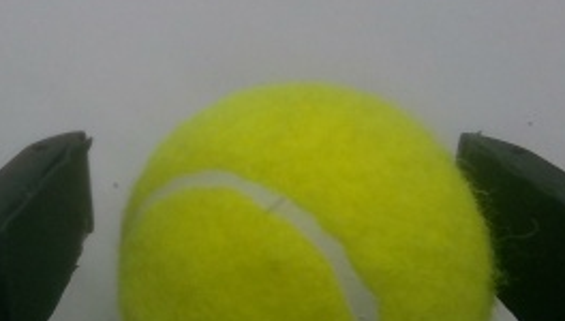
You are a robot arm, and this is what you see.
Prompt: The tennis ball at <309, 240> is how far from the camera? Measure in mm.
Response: 63mm

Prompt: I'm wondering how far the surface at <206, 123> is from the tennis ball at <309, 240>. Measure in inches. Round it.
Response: 1in

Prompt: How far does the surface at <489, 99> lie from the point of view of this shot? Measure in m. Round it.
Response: 0.18m

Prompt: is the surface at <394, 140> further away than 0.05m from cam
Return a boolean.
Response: true

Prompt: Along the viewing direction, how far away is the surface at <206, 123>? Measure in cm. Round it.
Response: 7cm

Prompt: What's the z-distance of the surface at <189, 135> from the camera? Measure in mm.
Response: 72mm

